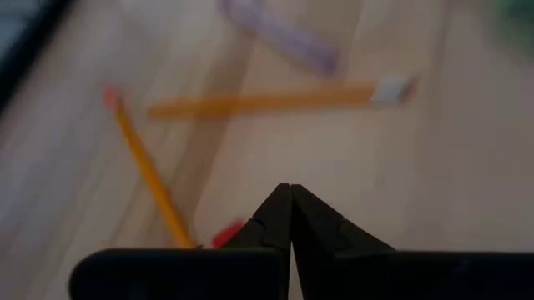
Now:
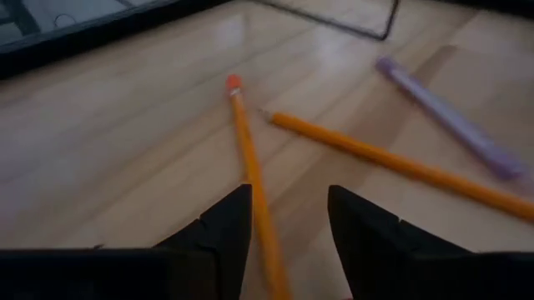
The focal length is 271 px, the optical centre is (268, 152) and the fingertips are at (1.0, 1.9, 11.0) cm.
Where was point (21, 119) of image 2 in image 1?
out of view
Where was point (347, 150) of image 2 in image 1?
[209, 112]
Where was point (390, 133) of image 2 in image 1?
[239, 76]
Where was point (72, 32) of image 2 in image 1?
out of view
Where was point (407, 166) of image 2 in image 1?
[250, 104]
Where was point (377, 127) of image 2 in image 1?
[228, 76]
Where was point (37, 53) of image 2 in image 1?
out of view
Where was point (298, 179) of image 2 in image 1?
[181, 156]
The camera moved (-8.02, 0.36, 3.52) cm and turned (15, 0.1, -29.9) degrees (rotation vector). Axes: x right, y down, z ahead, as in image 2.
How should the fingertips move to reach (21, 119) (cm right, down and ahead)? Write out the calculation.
In image 1: out of view, so can't triangulate
Depth by eye ≈ 17.6 cm
Right of the camera ≈ -16.3 cm
Down from the camera ≈ -2.2 cm
From the fingertips = (right, down, depth) − fingertips = (-16.3, -2.2, 17.6) − (1.0, 1.9, 11.0) = (-17.3, -4.1, 6.6) cm
Between the fingers? no
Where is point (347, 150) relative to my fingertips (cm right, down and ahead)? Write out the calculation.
In image 1: (209, 112)
Lens distortion: small
With the camera's turn undone = (209, 112) rotated by (-15, -0.1, 29.9) degrees = (219, 156)
Parallax in x = 219 − 347 = -128 px
Pixels from centre = 219 − 268 = -49 px
Depth = (focal length × move right − pixels from centre × move ahead) ÷ parallax = (271 × (-8.02) − (-49) × 3.52) ÷ (-128) = (-2173.42 − (-172.48)) ÷ (-128) = -2000.94 ÷ (-128) = 15.6 cm
Right of the camera = (x − centre x) × depth ÷ focal length = (347 − 268) × 15.6 ÷ 271 = 4.5 cm
Down from the camera = (y − centre y) × depth ÷ focal length = (150 − 152) × 15.6 ÷ 271 = -0.1 cm
From the fingertips = (right, down, depth) − fingertips = (4.5, -0.1, 15.6) − (1.0, 1.9, 11.0) = (3.5, -2.0, 4.6) cm
Between the fingers? no
